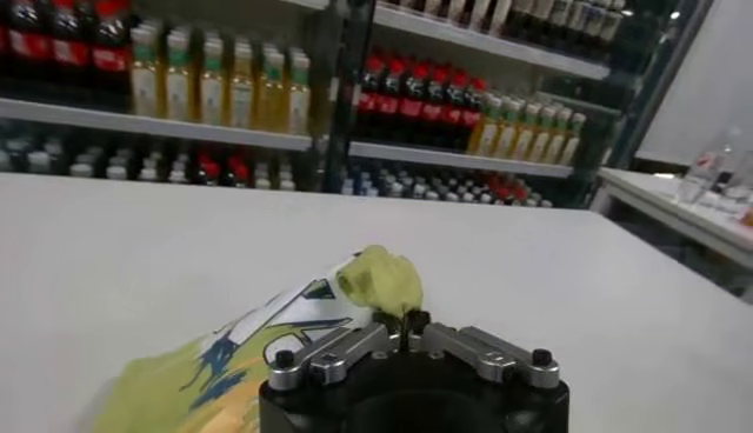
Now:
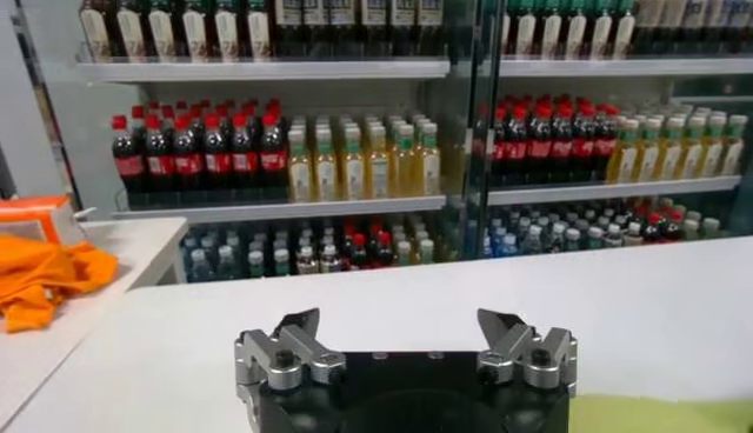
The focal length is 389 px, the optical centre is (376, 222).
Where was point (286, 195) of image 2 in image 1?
[125, 105]
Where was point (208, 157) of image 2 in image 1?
[14, 34]
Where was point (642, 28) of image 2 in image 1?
[517, 12]
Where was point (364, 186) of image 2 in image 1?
[222, 111]
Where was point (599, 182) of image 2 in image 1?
[461, 152]
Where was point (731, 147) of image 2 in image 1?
[570, 141]
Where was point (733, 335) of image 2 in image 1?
[496, 279]
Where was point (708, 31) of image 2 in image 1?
[569, 31]
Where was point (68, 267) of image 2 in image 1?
out of view
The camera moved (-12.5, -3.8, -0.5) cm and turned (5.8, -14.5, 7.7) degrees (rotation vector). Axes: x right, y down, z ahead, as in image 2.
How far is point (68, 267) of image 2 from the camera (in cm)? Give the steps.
Same point in image 1: out of view, so can't triangulate
Depth ≈ 55.3 cm
